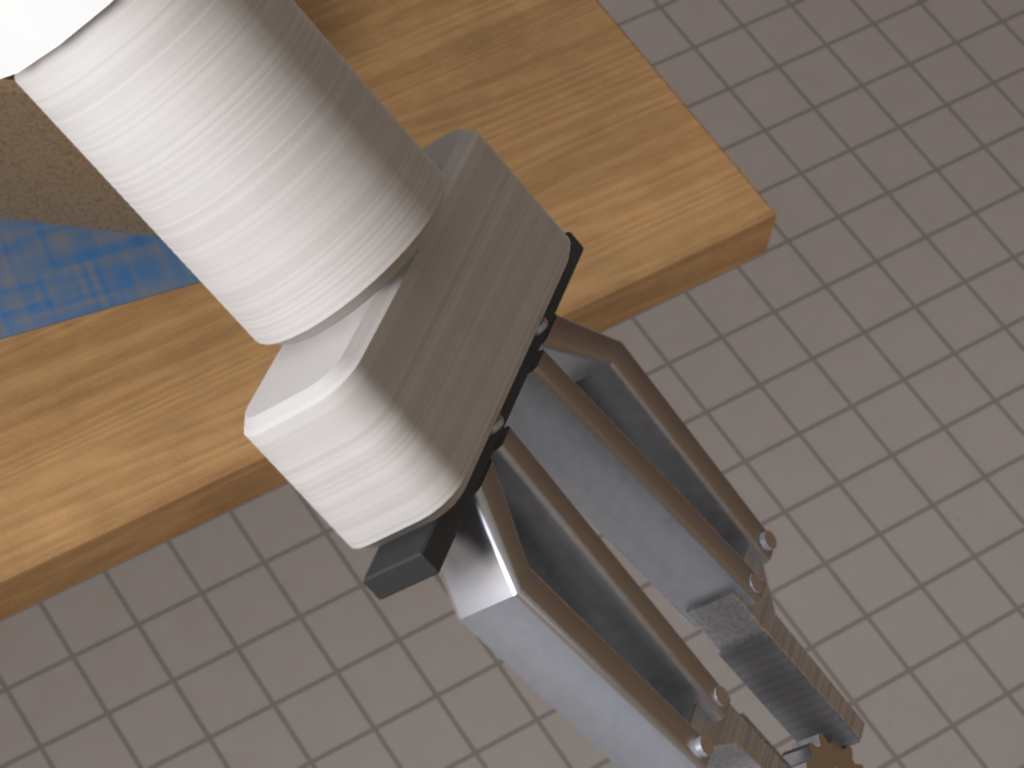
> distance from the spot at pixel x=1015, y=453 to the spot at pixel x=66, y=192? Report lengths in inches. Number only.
48.6
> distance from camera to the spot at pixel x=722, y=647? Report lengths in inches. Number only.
23.8
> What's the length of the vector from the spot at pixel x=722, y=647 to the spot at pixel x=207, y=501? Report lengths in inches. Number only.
15.2
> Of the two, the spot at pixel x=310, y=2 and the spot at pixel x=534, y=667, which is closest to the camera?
spot at pixel x=534, y=667
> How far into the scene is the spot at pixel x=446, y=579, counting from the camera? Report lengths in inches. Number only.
21.3
